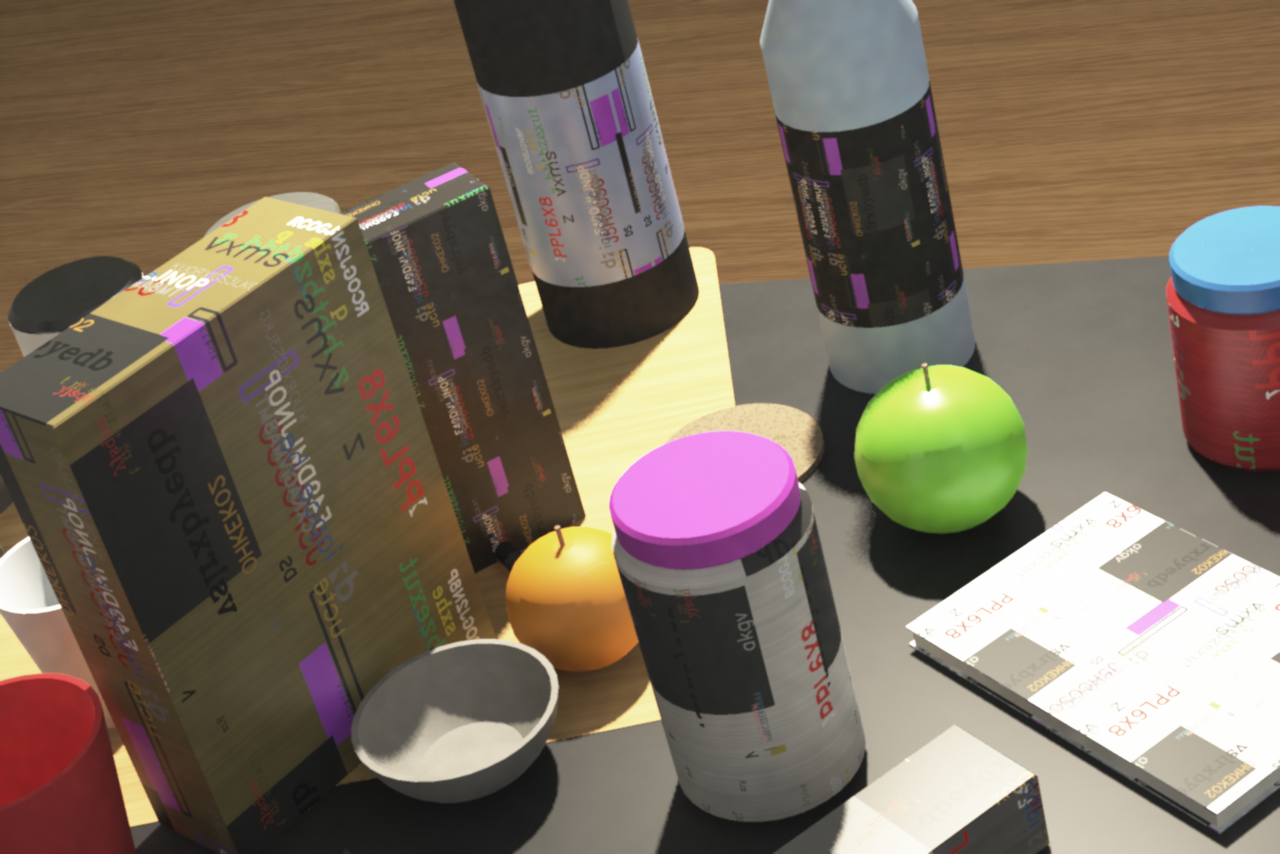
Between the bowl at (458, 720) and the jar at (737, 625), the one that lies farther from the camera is the bowl.
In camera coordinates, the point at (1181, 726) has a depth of 0.921 metres.
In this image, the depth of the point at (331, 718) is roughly 1.013 metres.
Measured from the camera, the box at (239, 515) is 0.950 metres away.
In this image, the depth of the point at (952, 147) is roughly 2.943 metres.
